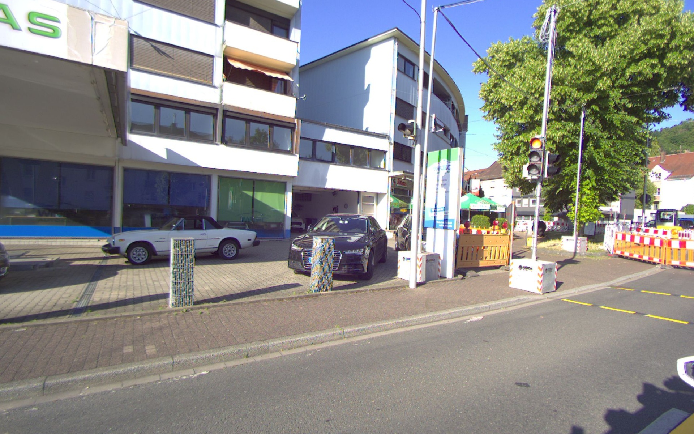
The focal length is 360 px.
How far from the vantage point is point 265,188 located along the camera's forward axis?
58.1 ft

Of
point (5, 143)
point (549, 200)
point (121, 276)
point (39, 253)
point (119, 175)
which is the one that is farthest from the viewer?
point (549, 200)

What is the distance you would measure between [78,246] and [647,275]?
18093mm

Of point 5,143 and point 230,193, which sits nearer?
point 5,143

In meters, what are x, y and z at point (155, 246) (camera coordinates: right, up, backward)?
(-5.17, -0.68, -9.46)

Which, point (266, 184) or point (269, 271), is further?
point (266, 184)

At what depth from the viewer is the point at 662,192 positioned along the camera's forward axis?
72545 mm

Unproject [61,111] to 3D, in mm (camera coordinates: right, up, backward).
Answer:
(-8346, 2992, -10310)

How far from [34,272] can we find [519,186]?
2066 cm

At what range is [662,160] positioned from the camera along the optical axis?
2965 inches

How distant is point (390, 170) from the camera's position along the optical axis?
70.4ft

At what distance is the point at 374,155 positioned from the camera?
72.6ft

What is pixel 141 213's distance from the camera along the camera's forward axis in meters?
14.9

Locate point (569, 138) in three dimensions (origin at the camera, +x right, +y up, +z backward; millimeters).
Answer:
(9875, 3495, -15961)

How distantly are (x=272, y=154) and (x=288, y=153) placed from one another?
79cm

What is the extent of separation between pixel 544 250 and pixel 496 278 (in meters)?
8.02

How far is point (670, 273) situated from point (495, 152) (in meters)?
8.68

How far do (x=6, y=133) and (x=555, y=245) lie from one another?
21778 millimetres

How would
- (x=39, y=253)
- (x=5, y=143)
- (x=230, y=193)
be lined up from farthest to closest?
(x=230, y=193)
(x=5, y=143)
(x=39, y=253)

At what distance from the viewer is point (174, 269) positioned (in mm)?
5213

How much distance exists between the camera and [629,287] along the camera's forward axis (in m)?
8.25

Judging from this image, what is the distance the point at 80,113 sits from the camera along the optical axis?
1043 centimetres

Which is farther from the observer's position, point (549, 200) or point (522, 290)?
point (549, 200)
